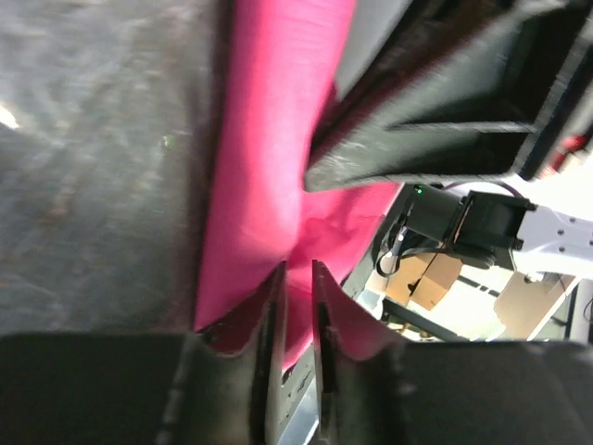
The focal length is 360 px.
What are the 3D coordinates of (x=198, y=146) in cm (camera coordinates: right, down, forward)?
(-2.5, -1.9, 8.8)

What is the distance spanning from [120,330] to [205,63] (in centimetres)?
6.7

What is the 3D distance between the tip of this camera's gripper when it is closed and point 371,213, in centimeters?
3.9

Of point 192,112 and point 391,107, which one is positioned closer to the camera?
point 192,112

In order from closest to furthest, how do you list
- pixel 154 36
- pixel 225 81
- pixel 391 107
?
pixel 154 36 < pixel 225 81 < pixel 391 107

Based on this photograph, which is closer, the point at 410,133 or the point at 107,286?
the point at 107,286

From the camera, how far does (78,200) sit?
0.07 metres

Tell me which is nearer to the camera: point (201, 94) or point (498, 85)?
point (201, 94)

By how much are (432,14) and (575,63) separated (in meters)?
0.04

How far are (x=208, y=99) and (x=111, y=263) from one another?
0.04m

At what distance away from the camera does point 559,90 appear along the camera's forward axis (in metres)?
0.11

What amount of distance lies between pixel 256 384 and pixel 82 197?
0.05 meters

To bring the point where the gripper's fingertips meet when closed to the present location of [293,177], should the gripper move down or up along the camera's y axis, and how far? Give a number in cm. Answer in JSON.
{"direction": "up", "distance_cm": 3.3}

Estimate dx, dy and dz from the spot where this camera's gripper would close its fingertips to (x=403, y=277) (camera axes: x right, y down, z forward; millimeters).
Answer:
(240, 107, 700)

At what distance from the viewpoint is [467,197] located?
1.484 feet

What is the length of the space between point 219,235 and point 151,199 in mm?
26

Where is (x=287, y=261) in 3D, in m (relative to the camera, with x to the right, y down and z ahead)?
(-0.005, 0.015, 0.142)

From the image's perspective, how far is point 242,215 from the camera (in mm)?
102

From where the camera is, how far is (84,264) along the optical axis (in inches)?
2.84

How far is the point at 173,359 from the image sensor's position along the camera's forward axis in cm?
3.3

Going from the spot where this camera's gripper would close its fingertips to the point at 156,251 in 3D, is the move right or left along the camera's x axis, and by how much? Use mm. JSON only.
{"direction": "left", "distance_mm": 34}

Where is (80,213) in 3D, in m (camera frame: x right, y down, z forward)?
(-0.041, -0.002, 0.067)

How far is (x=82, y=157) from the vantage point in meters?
0.06

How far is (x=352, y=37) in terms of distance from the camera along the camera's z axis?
133mm

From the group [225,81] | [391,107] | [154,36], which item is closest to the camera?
[154,36]

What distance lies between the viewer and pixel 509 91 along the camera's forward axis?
11.4 centimetres

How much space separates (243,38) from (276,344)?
76 mm
